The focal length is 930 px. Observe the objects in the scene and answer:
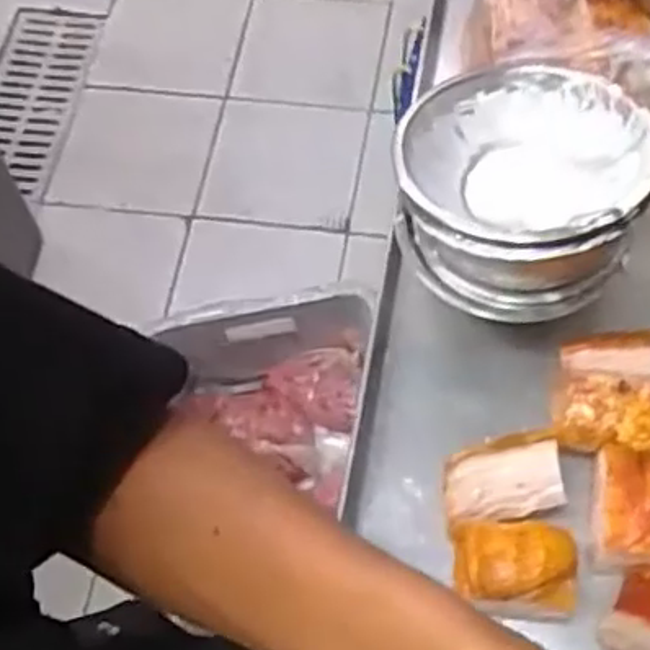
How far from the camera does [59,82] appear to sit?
209.0 cm

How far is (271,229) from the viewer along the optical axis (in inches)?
73.29

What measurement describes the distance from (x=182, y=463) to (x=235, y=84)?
180.6 centimetres

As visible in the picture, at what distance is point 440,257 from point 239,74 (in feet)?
4.927

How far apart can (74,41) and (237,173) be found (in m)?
0.508

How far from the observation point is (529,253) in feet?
1.909

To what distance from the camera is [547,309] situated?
64.4cm

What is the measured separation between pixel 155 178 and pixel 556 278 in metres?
1.482

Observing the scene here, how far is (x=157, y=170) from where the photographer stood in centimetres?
200.4

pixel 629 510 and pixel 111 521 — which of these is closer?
pixel 111 521

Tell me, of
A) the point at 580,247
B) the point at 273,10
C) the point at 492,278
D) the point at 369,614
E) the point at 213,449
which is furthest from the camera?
the point at 273,10

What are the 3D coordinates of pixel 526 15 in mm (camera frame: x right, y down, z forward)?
(160, -239, 745)

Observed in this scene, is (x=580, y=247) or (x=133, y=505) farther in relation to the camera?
(x=580, y=247)

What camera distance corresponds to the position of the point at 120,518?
0.345 m

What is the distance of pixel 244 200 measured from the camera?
1914 mm

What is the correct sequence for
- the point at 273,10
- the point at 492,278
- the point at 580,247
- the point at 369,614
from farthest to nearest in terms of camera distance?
the point at 273,10, the point at 492,278, the point at 580,247, the point at 369,614

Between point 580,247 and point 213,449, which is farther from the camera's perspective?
point 580,247

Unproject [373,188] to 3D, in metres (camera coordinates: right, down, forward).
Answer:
(0.099, -0.261, 1.859)

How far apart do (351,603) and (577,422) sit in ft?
1.263

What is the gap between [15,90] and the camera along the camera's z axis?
2.074 m

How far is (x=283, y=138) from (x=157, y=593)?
1713 millimetres

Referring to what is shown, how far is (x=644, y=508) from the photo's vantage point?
22.92 inches

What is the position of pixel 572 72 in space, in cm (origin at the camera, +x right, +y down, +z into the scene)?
(17.8, -17.8, 67.3)
